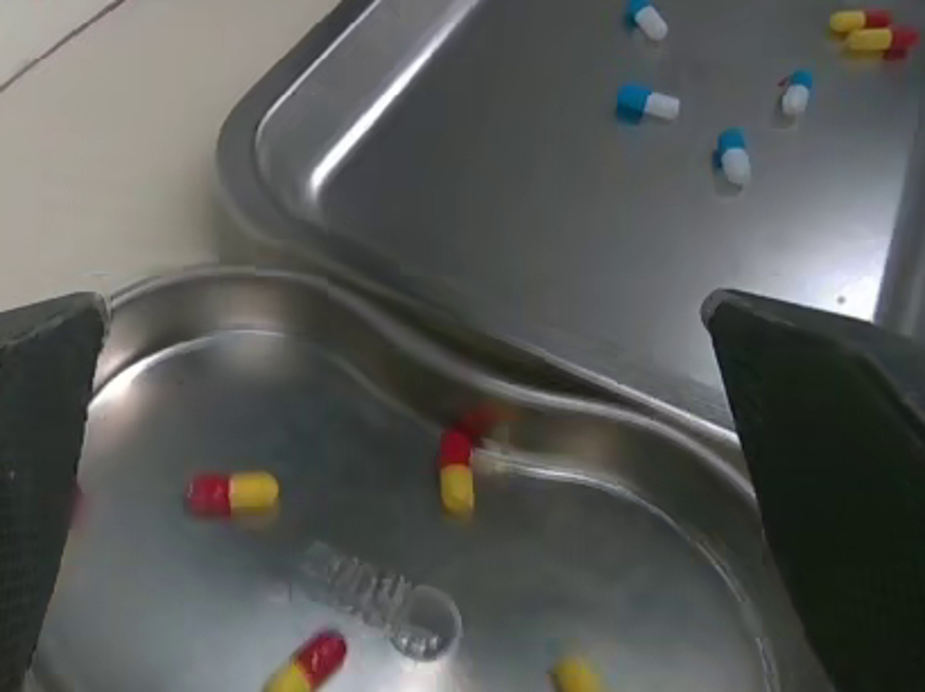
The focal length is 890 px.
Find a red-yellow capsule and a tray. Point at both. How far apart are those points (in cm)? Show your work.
Red-yellow capsule: at (455, 448), depth ≈ 20.4 cm
Tray: at (435, 150), depth ≈ 28.0 cm
Difference across the image ≈ 7.6 cm
Depth difference = 28.0 - 20.4 = 7.6 cm
Straight-line distance = √(difference across the image² + depth difference²) = √(7.6² + 7.6²) = 10.7 cm
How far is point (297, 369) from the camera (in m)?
0.223
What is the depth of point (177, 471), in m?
0.208
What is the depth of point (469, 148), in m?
0.280
